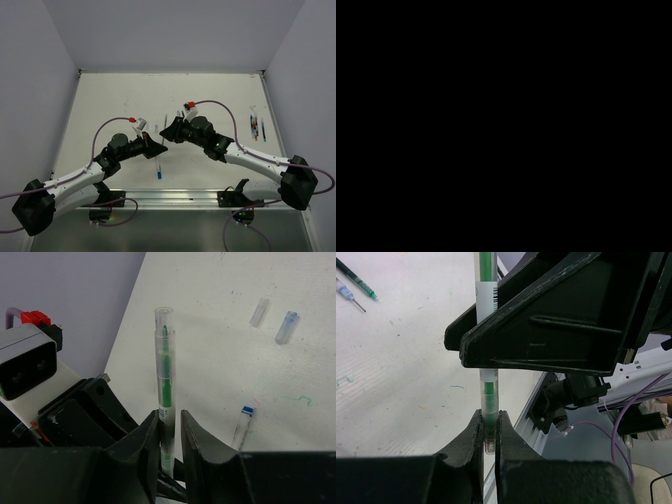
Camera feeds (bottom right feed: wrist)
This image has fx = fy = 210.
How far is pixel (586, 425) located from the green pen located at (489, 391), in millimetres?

616 millimetres or so.

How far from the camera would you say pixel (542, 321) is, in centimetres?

About 9.8 centimetres.

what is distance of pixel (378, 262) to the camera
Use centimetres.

Approximately 30.7 centimetres.

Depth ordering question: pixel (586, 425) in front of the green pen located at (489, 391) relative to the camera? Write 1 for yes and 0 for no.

0

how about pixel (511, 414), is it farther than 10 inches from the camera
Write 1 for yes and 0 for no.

1

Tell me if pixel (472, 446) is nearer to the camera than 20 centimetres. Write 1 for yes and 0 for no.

1

